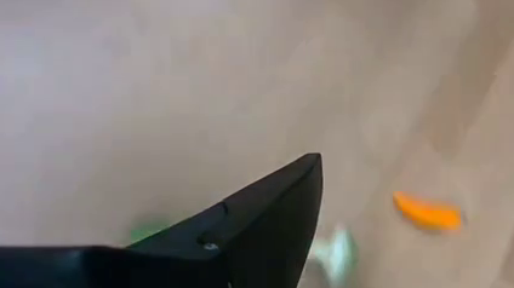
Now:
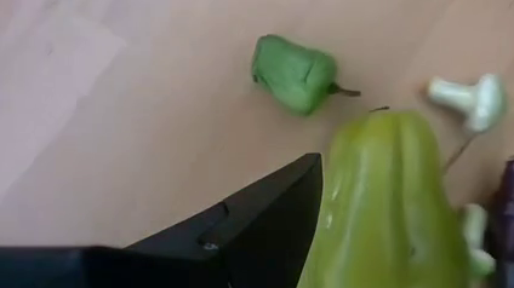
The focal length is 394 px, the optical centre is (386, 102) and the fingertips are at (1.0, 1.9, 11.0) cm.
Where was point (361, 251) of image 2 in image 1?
out of view
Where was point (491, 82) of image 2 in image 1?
[343, 238]
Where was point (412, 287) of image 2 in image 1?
out of view
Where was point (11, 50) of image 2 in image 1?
out of view
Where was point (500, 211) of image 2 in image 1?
out of view
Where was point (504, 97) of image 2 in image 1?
[355, 249]
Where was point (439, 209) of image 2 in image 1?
out of view
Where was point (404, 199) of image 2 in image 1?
out of view
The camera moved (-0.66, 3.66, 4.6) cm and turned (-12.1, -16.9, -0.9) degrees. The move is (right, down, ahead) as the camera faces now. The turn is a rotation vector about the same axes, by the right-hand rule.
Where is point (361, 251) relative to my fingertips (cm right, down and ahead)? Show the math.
Match in image 1: out of view, so can't triangulate
Depth by eye ≈ 13.2 cm
Right of the camera = (x - centre x) × depth / focal length = (361 - 386) × 13.2 / 394 = -0.8 cm
Down from the camera = (y - centre y) × depth / focal length = (251 - 102) × 13.2 / 394 = 5.0 cm
From the fingertips = (right, down, depth) - fingertips = (-0.8, 5.0, 13.2) - (1.0, 1.9, 11.0) = (-1.8, 3.1, 2.2) cm
Would closing now pinch that exact spot? no
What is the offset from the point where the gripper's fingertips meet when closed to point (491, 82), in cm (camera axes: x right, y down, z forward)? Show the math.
Match in image 1: (343, 238)
Lens distortion: small
With the camera's turn undone = (343, 238) rotated by (12.1, 16.9, 0.9) degrees = (459, 151)
Disparity in y = 151 - 82 = 69 px
Pixels from centre = 151 - 102 = 49 px
Depth = (focal length × move down - pixels from centre × move ahead) / disparity = (394 × 3.66 - 49 × 4.6) / 69 = (1442.04 - 225.4) / 69 = 1216.64 / 69 = 17.6 cm
Right of the camera = (x - centre x) × depth / focal length = (491 - 386) × 17.6 / 394 = 4.7 cm
Down from the camera = (y - centre y) × depth / focal length = (82 - 102) × 17.6 / 394 = -0.9 cm
From the fingertips = (right, down, depth) - fingertips = (4.7, -0.9, 17.6) - (1.0, 1.9, 11.0) = (3.7, -2.8, 6.6) cm
Would closing now pinch that exact spot? no
